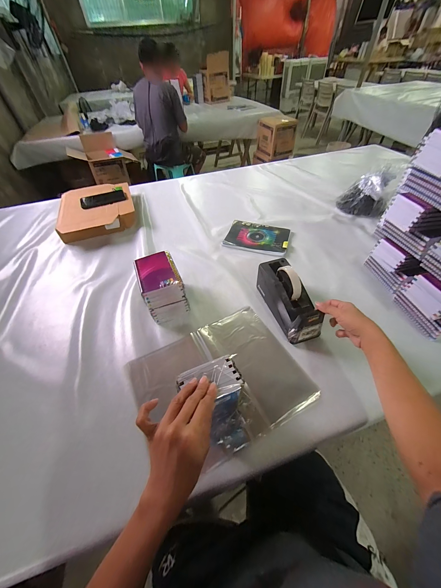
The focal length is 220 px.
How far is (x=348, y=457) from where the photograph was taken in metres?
0.990

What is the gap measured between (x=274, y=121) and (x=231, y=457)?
9.075ft

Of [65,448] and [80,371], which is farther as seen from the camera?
[80,371]

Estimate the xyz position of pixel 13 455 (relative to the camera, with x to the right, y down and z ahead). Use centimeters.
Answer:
(-36.8, 28.6, 38.6)

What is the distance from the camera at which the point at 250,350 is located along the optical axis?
0.509m

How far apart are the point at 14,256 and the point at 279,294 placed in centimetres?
90.0

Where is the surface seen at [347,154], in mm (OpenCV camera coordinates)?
(738, -811, 1264)

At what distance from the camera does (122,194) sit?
2.960ft

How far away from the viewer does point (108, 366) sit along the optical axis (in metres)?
0.491

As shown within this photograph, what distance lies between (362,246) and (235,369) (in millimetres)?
641

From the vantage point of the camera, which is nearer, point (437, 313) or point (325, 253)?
point (437, 313)

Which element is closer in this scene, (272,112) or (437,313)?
(437,313)

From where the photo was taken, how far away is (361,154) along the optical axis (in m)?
1.244

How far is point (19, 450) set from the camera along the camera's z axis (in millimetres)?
390

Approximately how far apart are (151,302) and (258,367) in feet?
0.933

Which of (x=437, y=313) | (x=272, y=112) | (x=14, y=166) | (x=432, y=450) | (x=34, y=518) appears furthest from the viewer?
(x=272, y=112)

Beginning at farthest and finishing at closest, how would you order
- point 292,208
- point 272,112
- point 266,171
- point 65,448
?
point 272,112
point 266,171
point 292,208
point 65,448

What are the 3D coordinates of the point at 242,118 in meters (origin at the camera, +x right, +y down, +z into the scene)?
(0.216, -1.744, 2.156)

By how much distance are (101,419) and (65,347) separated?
0.203 meters

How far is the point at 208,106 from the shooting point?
7.219 ft

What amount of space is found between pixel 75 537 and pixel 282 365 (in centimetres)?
42.8

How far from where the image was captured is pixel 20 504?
341 mm

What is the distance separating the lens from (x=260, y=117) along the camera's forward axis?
7.033 feet
